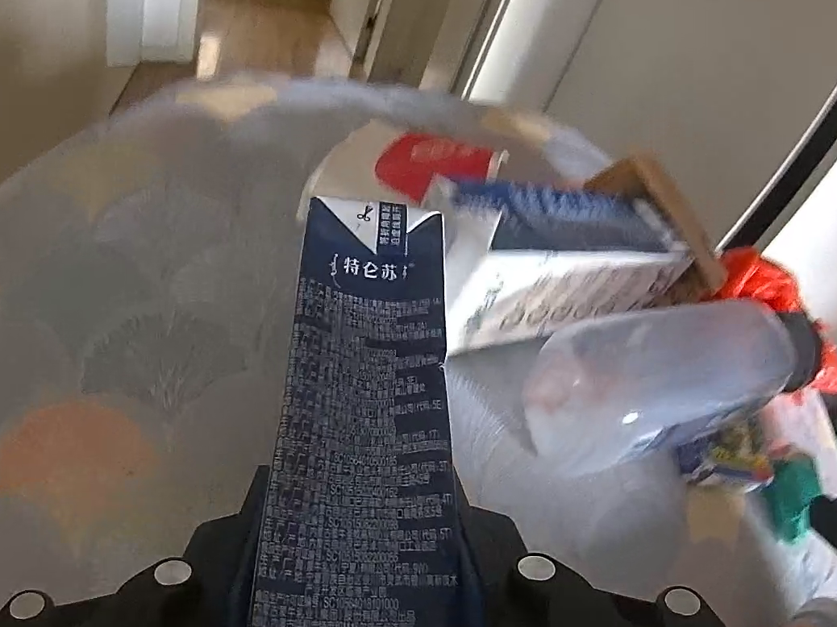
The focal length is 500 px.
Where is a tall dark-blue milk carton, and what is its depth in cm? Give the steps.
Pixel: (366, 458)
Edges: (270, 473), (455, 481)
Size in the image = √((455 - 270)² + (481 - 473)²) = 185 px
Physical size ≈ 3.6 cm
Depth = focal length · physical size / size in the image = 500 · 3.6 / 185 = 9.7 cm
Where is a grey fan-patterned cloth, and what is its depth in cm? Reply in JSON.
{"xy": [52, 338], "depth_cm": 14.3}
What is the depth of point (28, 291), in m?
0.15
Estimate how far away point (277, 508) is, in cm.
8.9
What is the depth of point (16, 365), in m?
0.13
